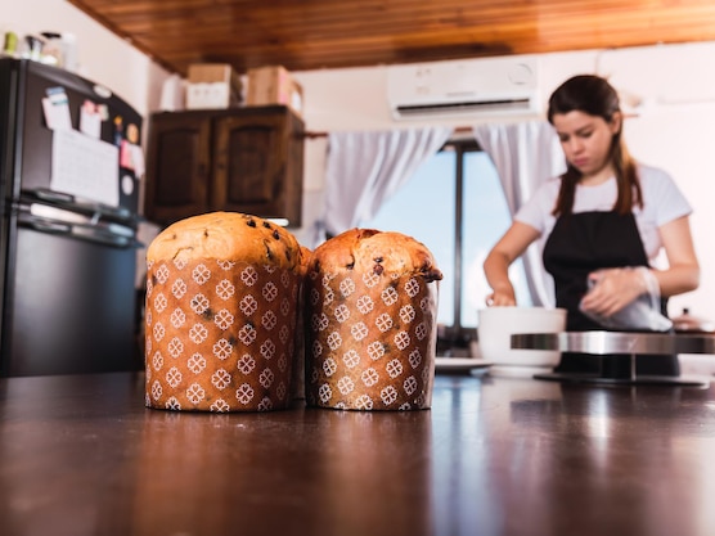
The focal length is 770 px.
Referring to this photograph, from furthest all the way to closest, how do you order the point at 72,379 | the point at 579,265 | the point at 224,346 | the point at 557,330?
the point at 579,265 > the point at 557,330 > the point at 72,379 > the point at 224,346

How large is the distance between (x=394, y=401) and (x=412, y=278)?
0.10 meters

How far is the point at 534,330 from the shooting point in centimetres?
146

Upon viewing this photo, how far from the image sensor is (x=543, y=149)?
4084 mm

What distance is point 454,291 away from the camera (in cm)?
427

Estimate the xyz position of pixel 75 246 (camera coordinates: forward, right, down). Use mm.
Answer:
(2928, -1063, -82)

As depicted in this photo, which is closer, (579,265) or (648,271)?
(648,271)

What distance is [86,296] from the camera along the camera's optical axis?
3.03m

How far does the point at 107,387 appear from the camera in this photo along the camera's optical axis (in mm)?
778

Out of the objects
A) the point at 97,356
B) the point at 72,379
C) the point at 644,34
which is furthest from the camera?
the point at 644,34

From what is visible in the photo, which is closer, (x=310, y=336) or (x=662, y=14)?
(x=310, y=336)

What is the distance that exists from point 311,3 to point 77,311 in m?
1.75

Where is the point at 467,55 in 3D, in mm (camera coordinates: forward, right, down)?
(4220, 603, -1162)

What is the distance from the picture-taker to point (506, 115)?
4224 mm

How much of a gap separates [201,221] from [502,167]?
366 centimetres

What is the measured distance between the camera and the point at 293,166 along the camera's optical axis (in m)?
4.25

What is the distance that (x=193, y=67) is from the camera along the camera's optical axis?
4.29m

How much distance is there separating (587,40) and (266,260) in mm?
3796

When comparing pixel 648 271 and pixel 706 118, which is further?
pixel 706 118

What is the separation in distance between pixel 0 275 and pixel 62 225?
0.91 ft

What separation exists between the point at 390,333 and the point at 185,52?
158 inches

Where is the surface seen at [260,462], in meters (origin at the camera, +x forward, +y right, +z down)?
(0.33, -0.04, 0.08)

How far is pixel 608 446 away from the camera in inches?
16.2
